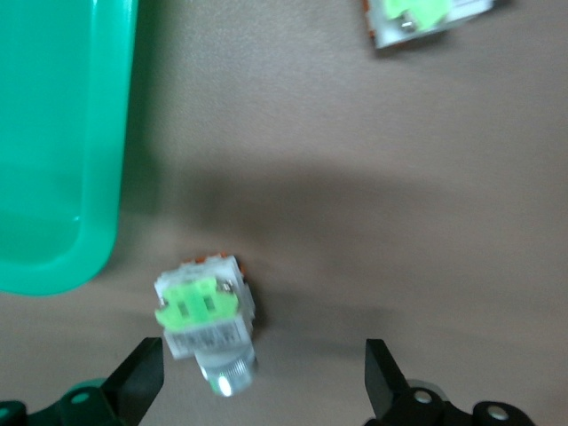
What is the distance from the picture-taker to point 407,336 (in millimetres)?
186

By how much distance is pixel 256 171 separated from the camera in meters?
0.16

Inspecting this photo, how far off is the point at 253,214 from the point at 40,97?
102 mm

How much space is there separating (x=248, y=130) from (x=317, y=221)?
53mm

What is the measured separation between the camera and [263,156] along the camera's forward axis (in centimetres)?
15.4

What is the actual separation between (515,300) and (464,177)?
0.251 ft

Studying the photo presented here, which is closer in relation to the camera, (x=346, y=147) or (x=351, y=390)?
(x=346, y=147)

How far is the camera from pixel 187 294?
0.15 metres

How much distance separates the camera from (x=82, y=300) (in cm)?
17.6

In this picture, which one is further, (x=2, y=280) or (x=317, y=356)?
(x=317, y=356)

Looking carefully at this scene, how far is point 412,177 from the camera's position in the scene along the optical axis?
0.16 m

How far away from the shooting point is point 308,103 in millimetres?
146

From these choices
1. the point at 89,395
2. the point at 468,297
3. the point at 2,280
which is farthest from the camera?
the point at 468,297

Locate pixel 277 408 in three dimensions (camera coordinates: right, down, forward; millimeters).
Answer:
(-6, 114, 202)

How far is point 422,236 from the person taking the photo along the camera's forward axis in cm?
16.8

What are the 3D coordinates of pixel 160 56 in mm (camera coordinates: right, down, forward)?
(-52, -65, 139)

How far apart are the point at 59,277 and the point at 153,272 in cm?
3.9
